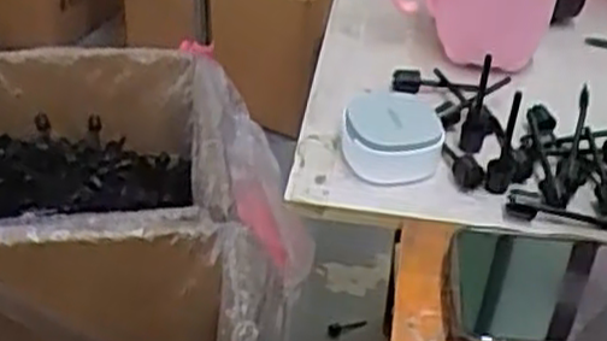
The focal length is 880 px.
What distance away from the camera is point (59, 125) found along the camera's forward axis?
1.137m

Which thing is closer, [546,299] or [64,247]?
[546,299]

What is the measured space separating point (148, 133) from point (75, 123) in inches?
3.55

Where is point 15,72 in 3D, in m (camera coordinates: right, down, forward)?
(-0.354, -0.121, 1.119)

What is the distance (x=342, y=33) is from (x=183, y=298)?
0.351m

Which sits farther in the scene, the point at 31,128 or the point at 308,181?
the point at 31,128

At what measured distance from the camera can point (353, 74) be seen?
643 mm

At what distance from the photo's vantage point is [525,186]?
47.5 cm

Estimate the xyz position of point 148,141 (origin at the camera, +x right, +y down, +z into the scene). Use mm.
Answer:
(-200, -38, 1165)

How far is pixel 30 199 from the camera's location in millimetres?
1026

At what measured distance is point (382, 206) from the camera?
47.6 cm

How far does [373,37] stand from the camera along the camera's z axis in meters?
0.628

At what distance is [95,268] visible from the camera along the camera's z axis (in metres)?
0.841

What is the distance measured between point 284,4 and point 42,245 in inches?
31.78

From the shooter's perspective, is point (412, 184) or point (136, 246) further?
point (136, 246)

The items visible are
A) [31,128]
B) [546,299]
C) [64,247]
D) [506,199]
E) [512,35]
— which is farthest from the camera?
[31,128]

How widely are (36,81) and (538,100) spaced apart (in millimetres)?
770

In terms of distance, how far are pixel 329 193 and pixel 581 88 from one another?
0.670 feet

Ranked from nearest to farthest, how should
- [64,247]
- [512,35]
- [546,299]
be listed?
1. [546,299]
2. [512,35]
3. [64,247]

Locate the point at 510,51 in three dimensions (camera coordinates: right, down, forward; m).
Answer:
(0.160, -0.093, 0.669)

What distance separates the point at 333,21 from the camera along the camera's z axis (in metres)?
0.623

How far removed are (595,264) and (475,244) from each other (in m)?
0.074

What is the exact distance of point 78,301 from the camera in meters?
0.860
